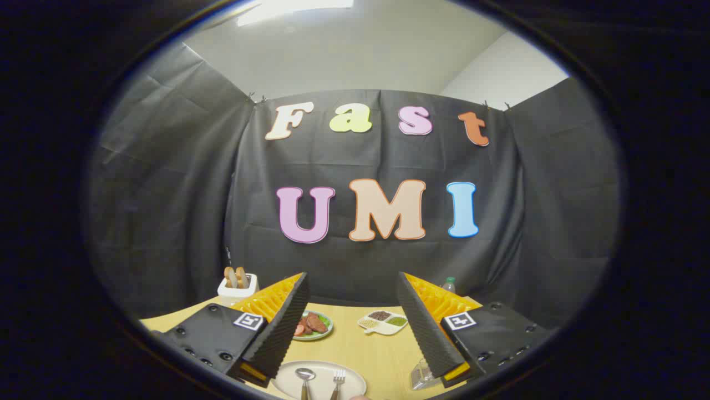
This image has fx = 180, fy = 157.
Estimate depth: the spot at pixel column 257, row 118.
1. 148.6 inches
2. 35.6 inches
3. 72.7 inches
2
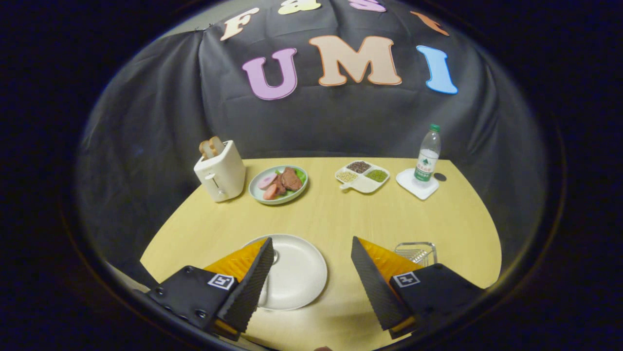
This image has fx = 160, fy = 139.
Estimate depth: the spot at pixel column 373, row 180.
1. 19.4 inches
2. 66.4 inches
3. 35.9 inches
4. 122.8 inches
1
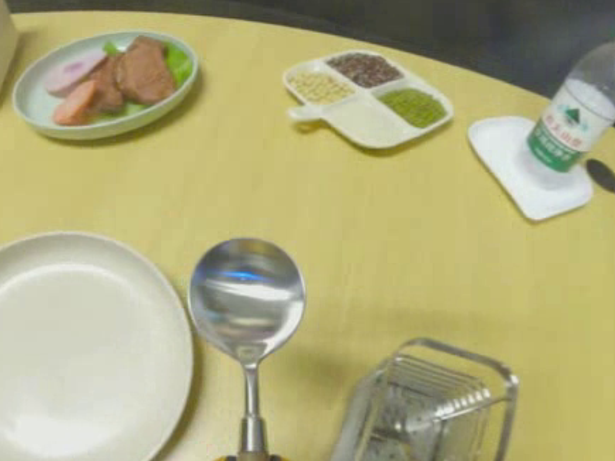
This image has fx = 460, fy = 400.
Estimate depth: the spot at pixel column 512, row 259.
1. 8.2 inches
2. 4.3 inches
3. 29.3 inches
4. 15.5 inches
4
